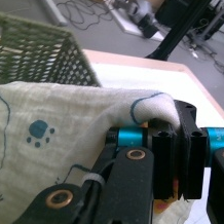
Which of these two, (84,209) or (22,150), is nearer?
(84,209)

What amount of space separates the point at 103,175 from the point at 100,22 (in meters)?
2.407

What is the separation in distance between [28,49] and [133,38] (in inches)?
87.20

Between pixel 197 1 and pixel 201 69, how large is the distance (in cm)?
163.6

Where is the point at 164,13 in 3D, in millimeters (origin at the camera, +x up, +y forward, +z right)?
(1375, 3019, 739)

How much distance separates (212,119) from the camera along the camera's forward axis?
664mm

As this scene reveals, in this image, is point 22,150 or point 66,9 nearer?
point 22,150

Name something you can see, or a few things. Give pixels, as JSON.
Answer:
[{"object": "cloth", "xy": [48, 140]}]

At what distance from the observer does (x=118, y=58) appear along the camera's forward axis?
64.3cm

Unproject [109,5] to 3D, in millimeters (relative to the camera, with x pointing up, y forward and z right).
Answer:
(1231, 2593, -24)

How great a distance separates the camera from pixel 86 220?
5.3 centimetres

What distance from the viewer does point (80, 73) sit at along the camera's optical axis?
333 mm

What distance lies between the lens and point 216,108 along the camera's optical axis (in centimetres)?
76.8

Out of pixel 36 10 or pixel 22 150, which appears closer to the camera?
pixel 22 150

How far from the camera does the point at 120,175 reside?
0.062 meters

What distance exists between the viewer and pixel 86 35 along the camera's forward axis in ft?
6.517

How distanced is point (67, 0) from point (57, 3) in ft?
0.641

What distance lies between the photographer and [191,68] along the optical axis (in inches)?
107.52
